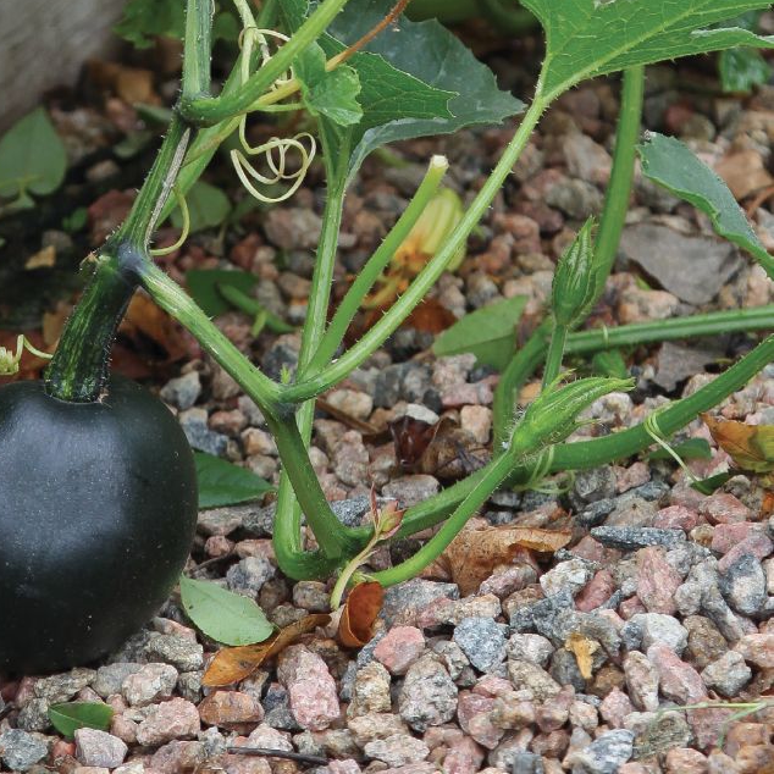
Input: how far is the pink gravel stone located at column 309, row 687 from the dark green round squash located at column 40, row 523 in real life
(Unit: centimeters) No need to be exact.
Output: 10 cm
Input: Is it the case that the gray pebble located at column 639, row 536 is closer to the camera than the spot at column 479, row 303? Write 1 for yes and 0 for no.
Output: 1
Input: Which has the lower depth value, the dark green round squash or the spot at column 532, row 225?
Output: the dark green round squash
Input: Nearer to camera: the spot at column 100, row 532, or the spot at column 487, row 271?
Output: the spot at column 100, row 532
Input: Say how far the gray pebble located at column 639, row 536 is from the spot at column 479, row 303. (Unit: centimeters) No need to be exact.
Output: 20 cm
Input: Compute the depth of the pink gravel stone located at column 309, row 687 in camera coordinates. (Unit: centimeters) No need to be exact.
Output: 79 cm
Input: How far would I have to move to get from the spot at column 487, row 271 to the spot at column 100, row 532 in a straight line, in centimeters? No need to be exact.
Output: 30 cm
